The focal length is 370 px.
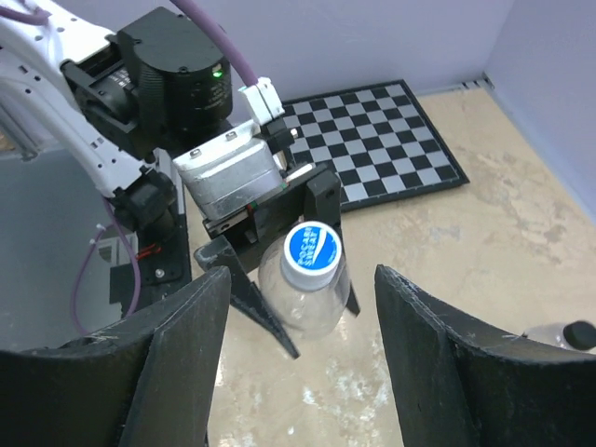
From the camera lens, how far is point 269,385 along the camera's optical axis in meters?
0.507

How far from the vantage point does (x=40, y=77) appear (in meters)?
0.410

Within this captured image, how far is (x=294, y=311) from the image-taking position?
233 millimetres

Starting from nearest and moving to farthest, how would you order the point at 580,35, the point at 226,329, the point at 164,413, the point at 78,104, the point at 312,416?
1. the point at 164,413
2. the point at 78,104
3. the point at 312,416
4. the point at 226,329
5. the point at 580,35

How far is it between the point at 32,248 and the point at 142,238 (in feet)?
0.667

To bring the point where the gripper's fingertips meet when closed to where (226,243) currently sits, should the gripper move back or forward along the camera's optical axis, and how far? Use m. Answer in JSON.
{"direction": "forward", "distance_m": 0.069}

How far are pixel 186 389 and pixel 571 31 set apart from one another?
861 mm

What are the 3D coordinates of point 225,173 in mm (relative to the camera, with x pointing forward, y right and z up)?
(169, -37, 26)

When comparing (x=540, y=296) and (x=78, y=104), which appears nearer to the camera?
(x=78, y=104)

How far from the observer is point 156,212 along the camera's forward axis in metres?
0.538

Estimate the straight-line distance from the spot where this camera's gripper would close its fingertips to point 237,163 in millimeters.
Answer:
61

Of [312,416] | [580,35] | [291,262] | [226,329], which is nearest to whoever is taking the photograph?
[291,262]

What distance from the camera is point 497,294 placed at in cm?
57.5

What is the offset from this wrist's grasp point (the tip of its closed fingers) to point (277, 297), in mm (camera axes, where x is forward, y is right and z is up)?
(86, -16, -26)

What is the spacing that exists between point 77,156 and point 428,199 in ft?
1.843

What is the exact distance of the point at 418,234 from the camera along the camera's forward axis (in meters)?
0.636

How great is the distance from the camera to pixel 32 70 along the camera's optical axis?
40.2cm

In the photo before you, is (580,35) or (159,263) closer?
(159,263)

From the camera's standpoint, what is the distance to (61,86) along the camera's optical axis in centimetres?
29.8

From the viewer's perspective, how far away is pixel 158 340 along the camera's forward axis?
0.075 metres

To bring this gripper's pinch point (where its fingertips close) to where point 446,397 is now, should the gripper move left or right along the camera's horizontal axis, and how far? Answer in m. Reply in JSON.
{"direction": "right", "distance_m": 0.031}

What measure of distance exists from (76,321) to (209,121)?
0.458m

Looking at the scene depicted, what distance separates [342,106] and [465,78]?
35.4cm

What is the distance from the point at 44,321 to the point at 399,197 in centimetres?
60.8

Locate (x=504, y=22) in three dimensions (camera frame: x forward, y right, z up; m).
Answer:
(0.797, 0.438, 0.454)

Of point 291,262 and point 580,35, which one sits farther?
point 580,35

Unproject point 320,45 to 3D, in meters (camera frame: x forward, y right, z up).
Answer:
(0.733, 0.031, 0.370)
